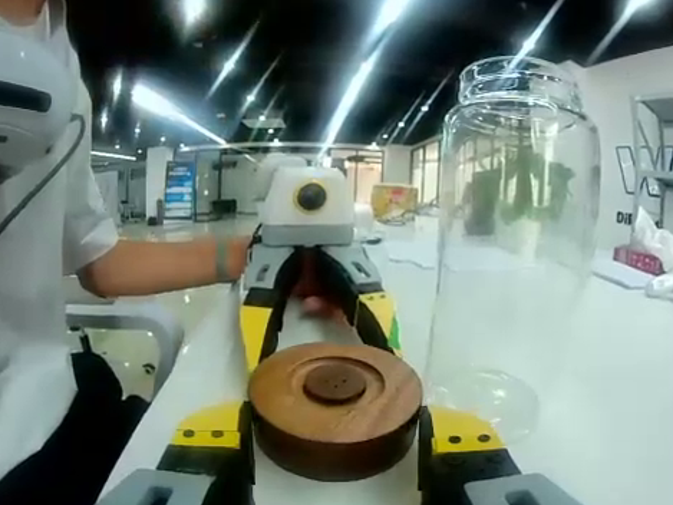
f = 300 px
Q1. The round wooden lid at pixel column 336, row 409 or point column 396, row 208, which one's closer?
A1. Pretty sure it's the round wooden lid at pixel column 336, row 409.

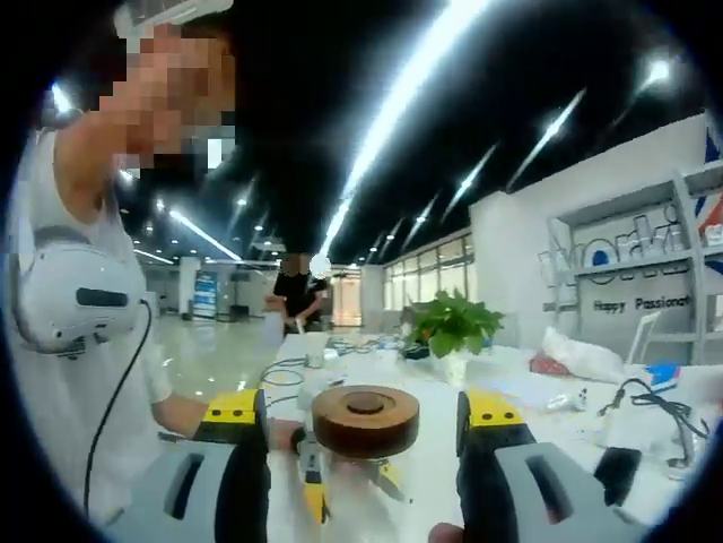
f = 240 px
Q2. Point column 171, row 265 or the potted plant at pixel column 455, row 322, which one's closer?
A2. Pretty sure it's the potted plant at pixel column 455, row 322.

